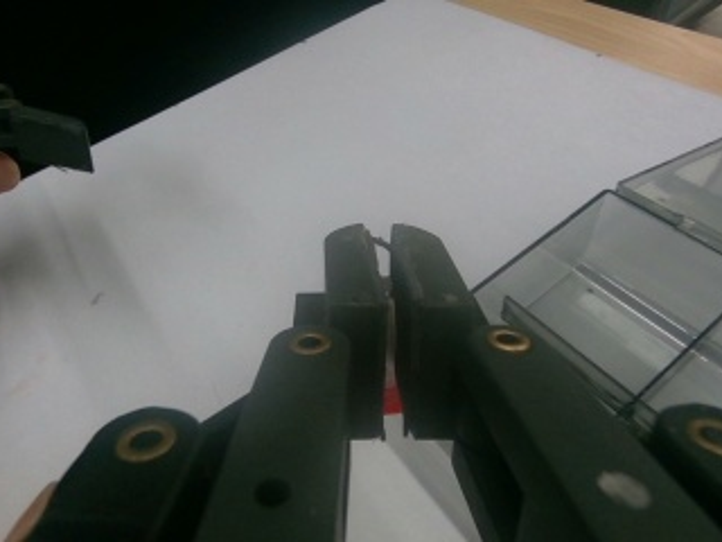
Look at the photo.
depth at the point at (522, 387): 0.063 m
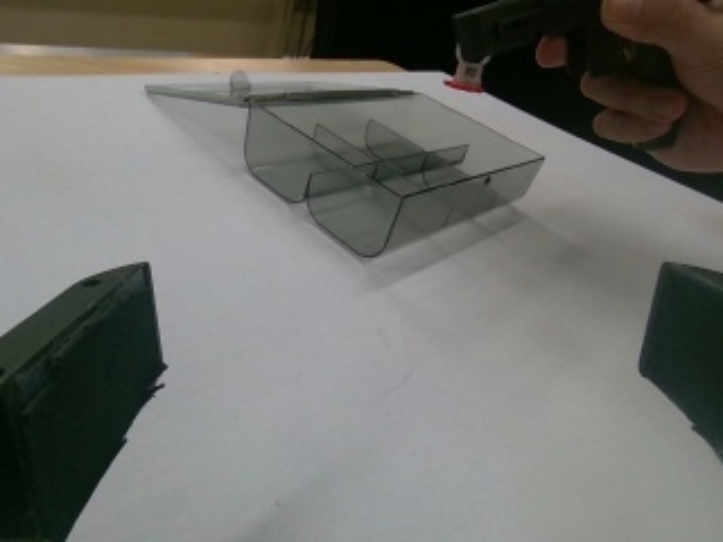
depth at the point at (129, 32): 1.451 m
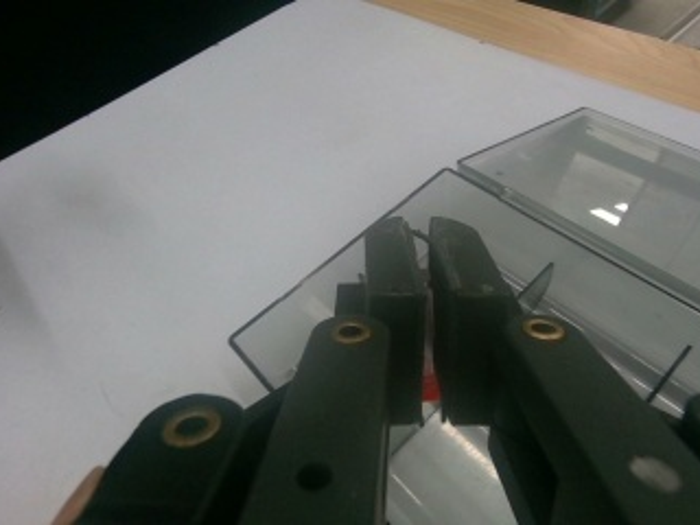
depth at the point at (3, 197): 0.349 m
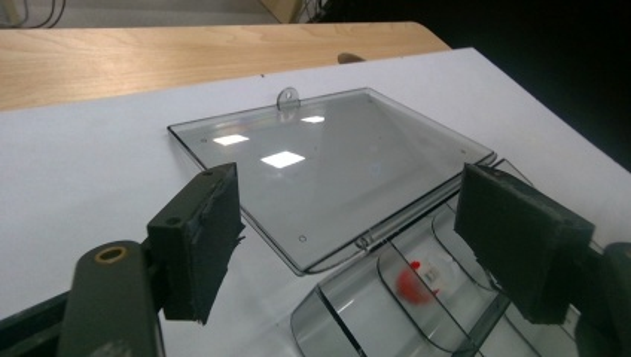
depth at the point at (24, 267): 0.125 m
